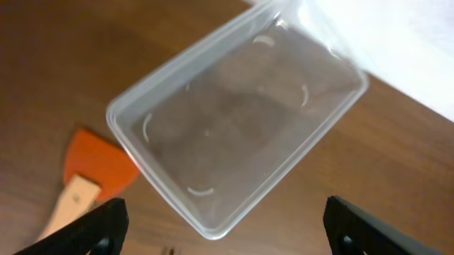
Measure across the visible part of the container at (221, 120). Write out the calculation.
Actual span ~ 26.2 cm
Opposite edges: (183, 52), (294, 165)
Span in pixels = sqrt((294 - 183)**2 + (165 - 52)**2) = 158 px
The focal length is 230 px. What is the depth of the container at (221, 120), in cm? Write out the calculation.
Depth = focal length * actual span / span in pixels = 230 * 26.2 / 158 = 38.1 cm
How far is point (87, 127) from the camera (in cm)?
31.4
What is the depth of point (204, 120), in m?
0.363
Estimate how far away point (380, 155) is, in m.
0.463
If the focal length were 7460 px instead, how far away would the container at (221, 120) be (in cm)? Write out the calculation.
Depth = focal length * actual span / span in pixels = 7460 * 26.2 / 158 = 1237.0 cm
